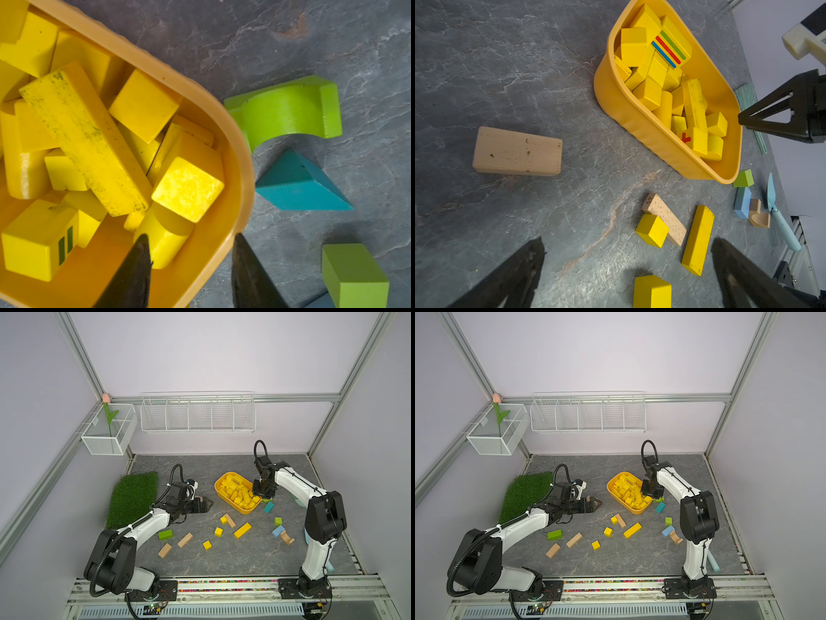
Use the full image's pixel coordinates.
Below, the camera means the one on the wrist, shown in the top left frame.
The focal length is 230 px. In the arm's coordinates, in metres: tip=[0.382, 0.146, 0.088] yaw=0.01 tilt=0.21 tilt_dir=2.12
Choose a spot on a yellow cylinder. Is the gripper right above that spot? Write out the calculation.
Yellow cylinder: pixel (165, 242)
Where the gripper would land: (196, 201)
Gap right in the picture ≈ -0.017 m
Gap up in the picture ≈ -0.027 m
Picture right, in the arm's axes = (cos(yaw), sin(yaw)) = (cos(0.01), sin(0.01)) = (1.000, 0.010)
Picture up, in the arm's axes = (-sin(yaw), cos(yaw)) = (-0.010, 1.000)
Move = gap right * picture right + gap up * picture up = -0.017 * (1.000, 0.010) + (-0.027) * (-0.010, 1.000) = (-0.017, -0.027) m
Goal = tip + move = (0.382, 0.146) + (-0.017, -0.027) = (0.365, 0.119) m
Length of the move = sqrt((-0.017)^2 + (-0.027)^2) = 0.032 m
Lined up (within 0.02 m)? 0.032 >= 0.02, so no
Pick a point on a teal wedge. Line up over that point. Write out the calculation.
Teal wedge: pixel (300, 186)
Where the gripper would land: (196, 201)
Gap right in the picture ≈ 0.060 m
Gap up in the picture ≈ 0.005 m
Picture right, in the arm's axes = (cos(yaw), sin(yaw)) = (cos(0.01), sin(0.01)) = (1.000, 0.010)
Picture up, in the arm's axes = (-sin(yaw), cos(yaw)) = (-0.010, 1.000)
Move = gap right * picture right + gap up * picture up = 0.060 * (1.000, 0.010) + 0.005 * (-0.010, 1.000) = (0.060, 0.006) m
Goal = tip + move = (0.382, 0.146) + (0.060, 0.006) = (0.442, 0.152) m
Length of the move = sqrt(0.060^2 + 0.006^2) = 0.060 m
Lined up before moving (within 0.02 m)? 0.060 >= 0.02, so no
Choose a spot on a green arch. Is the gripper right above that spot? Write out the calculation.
Green arch: pixel (290, 110)
Where the gripper would land: (196, 201)
Gap right in the picture ≈ 0.054 m
Gap up in the picture ≈ 0.042 m
Picture right, in the arm's axes = (cos(yaw), sin(yaw)) = (cos(0.01), sin(0.01)) = (1.000, 0.010)
Picture up, in the arm's axes = (-sin(yaw), cos(yaw)) = (-0.010, 1.000)
Move = gap right * picture right + gap up * picture up = 0.054 * (1.000, 0.010) + 0.042 * (-0.010, 1.000) = (0.054, 0.043) m
Goal = tip + move = (0.382, 0.146) + (0.054, 0.043) = (0.436, 0.189) m
Length of the move = sqrt(0.054^2 + 0.043^2) = 0.069 m
Lined up (within 0.02 m)? 0.069 >= 0.02, so no
